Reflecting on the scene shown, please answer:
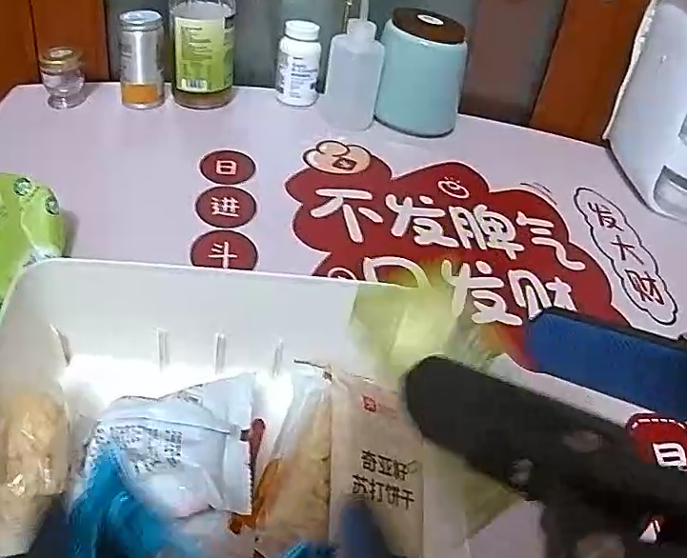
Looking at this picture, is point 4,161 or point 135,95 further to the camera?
point 135,95

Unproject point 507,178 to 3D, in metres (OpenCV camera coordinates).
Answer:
(0.196, -0.120, 0.667)

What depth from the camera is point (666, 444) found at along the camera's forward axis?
1.405 ft

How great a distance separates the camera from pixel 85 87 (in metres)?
0.67

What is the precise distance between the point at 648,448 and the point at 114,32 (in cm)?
73.3

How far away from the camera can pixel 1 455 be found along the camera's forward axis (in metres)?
0.25

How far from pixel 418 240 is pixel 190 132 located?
27.2 cm

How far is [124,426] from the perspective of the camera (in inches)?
10.79

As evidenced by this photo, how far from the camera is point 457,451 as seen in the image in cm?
11.3

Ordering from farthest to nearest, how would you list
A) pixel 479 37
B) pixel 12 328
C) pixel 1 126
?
pixel 479 37 > pixel 1 126 > pixel 12 328

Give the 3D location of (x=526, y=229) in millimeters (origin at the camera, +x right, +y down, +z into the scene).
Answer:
(195, -56, 599)

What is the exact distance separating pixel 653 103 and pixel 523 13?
0.21 m

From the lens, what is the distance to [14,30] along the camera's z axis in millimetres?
630

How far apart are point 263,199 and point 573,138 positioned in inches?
20.39

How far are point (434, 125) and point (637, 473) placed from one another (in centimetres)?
65.1

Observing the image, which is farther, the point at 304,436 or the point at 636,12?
the point at 636,12

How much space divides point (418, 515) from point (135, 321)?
0.679ft

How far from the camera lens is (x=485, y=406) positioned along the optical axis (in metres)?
0.11

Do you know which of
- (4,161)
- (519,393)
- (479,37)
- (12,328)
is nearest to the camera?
(519,393)

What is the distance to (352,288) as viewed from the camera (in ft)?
1.13

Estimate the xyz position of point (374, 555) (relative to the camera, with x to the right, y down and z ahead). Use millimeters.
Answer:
(7, 46, 91)

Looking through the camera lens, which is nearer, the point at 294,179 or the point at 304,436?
the point at 304,436

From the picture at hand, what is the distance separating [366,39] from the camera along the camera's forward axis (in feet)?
2.01
